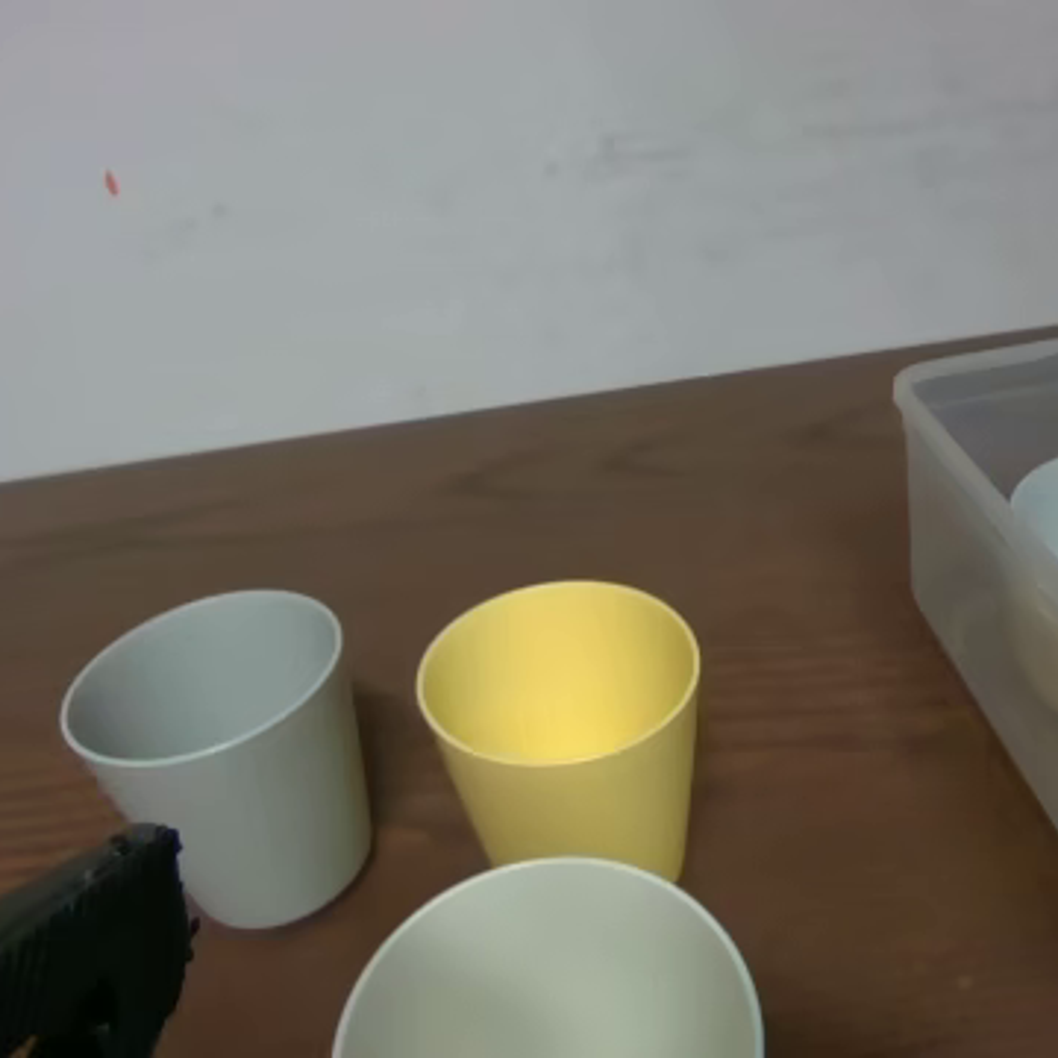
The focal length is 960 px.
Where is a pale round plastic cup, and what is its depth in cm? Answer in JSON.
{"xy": [207, 718], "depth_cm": 30.7}
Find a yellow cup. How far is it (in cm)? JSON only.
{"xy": [559, 674], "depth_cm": 30.0}
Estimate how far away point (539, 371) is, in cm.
58.5
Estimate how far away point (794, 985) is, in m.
0.262
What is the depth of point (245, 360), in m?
0.561
